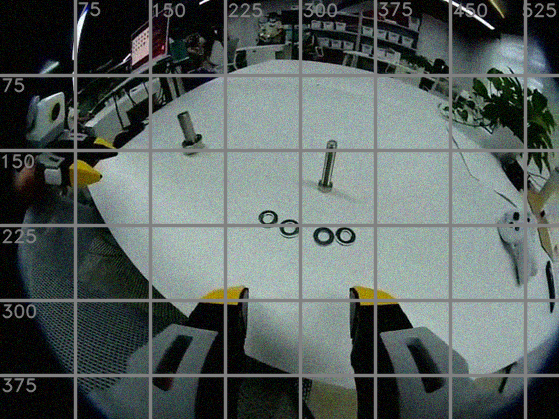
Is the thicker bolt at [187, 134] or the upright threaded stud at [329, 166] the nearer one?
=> The upright threaded stud
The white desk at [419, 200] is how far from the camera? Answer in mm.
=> Roughly 194 mm
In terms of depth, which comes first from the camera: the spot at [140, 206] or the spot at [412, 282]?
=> The spot at [412, 282]
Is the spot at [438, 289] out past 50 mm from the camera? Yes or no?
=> Yes
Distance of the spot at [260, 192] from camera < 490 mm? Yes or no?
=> Yes
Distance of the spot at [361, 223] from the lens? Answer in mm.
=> Roughly 176 mm
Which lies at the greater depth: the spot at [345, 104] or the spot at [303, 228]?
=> The spot at [345, 104]
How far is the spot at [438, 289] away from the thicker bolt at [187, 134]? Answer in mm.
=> Roughly 376 mm
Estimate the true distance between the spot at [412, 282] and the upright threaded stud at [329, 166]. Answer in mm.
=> Roughly 141 mm
